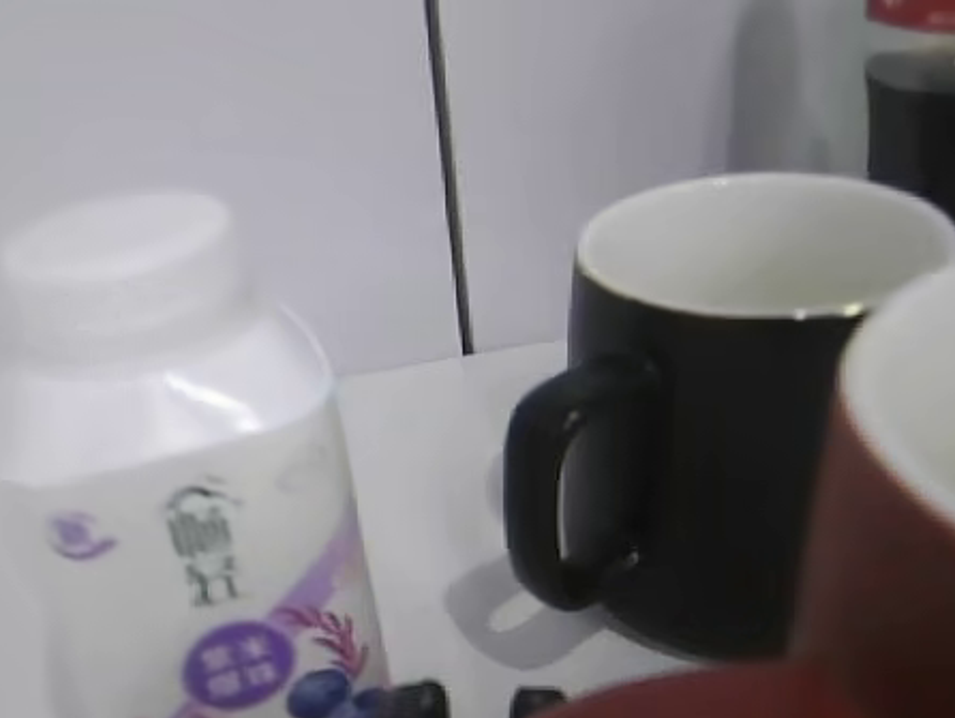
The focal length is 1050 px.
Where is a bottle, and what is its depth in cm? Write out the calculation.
Location: (168, 455)
Opposite edges: (21, 568), (350, 480)
Size in pixels = √((350 − 21)² + (568 − 480)²) = 341 px
Physical size ≈ 5.5 cm
Depth = focal length × physical size ÷ size in pixels = 1050 × 5.5 ÷ 341 = 16.9 cm
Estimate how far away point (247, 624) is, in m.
0.181
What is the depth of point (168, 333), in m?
0.162
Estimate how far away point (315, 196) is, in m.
0.347
